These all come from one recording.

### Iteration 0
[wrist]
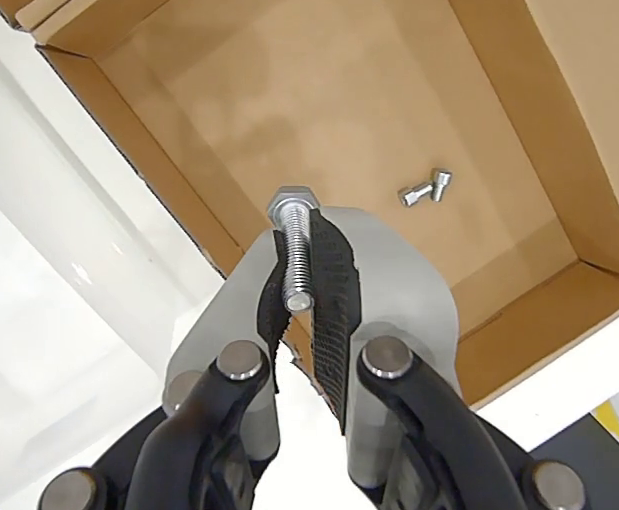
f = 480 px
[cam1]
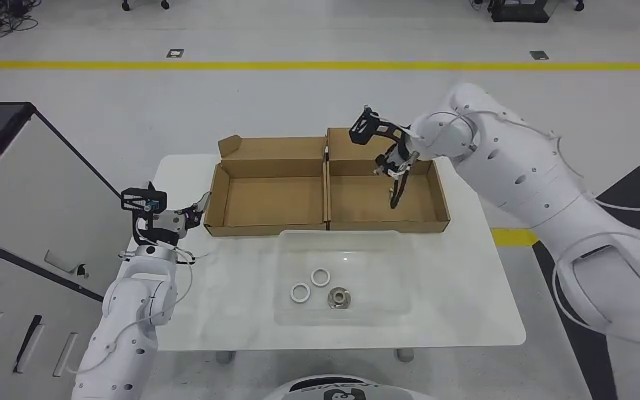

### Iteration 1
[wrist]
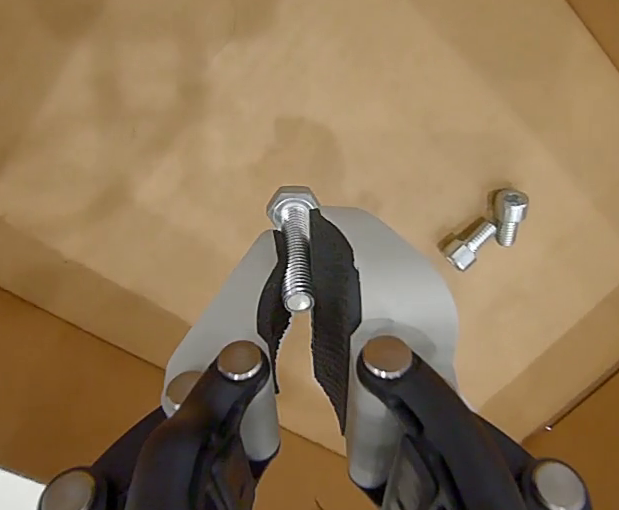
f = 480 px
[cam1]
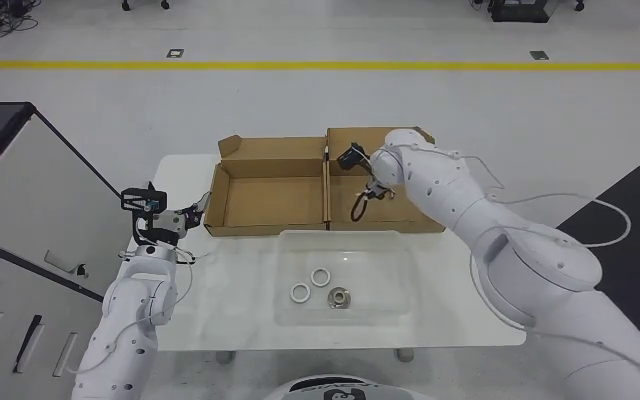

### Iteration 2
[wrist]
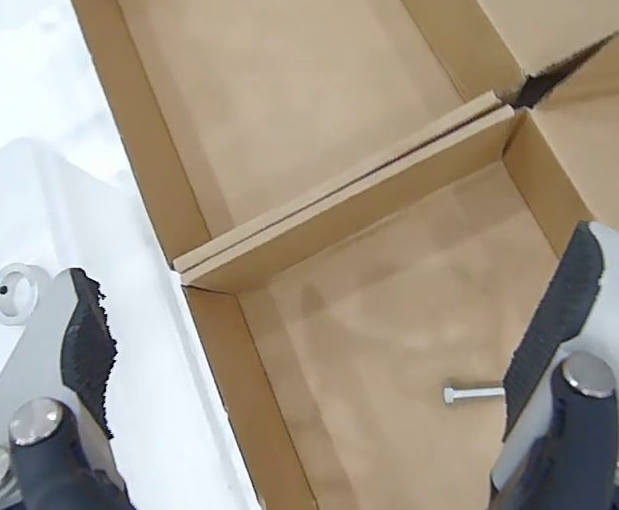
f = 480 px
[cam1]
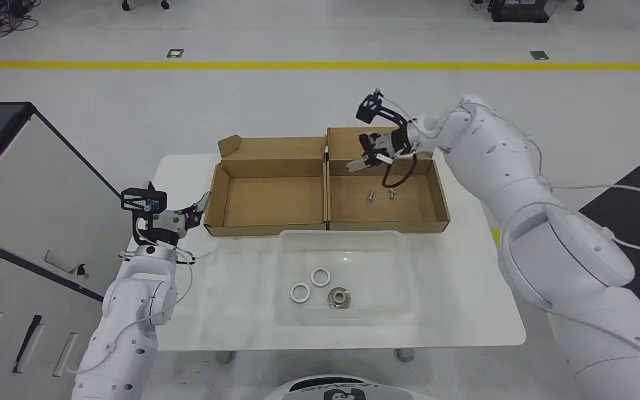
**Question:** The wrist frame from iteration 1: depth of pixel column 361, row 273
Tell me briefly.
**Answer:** Pixel column 361, row 273 is at a depth of 10.4 centimeters.

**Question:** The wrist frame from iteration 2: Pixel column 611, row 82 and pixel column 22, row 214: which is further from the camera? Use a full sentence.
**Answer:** Of pixel column 611, row 82 and pixel column 22, row 214, the one sitting further away is pixel column 22, row 214.

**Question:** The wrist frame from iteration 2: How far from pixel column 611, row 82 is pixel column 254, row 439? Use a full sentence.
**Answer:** The distance of pixel column 254, row 439 from pixel column 611, row 82 is about 27.8 centimeters.

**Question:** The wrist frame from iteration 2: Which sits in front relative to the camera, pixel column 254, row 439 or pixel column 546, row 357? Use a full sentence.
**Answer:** Between pixel column 254, row 439 and pixel column 546, row 357, the one more in the foreground is pixel column 546, row 357.

